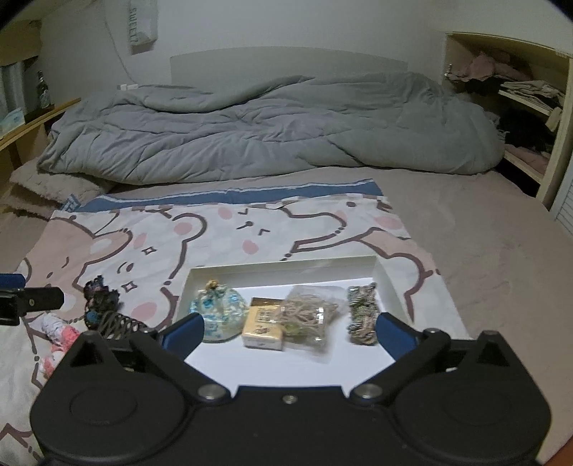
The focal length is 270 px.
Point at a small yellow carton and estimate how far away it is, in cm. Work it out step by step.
Pixel: (263, 324)
Endpoints: (244, 323), (279, 325)
Span in the image = √((279 - 244)² + (325 - 323)²) = 35 px
Actual span ≈ 4.9 cm
Distance from the camera = focal length × actual span / span in the image = 270 × 4.9 / 35 = 37.8 cm
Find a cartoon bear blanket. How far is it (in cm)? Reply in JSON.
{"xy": [150, 229], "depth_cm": 55.8}
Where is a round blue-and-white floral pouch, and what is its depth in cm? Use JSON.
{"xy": [219, 315], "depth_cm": 36.6}
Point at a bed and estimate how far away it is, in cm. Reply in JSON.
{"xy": [483, 244], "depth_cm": 54.3}
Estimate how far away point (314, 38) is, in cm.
95.9
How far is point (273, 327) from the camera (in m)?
0.354
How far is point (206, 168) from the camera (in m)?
0.765
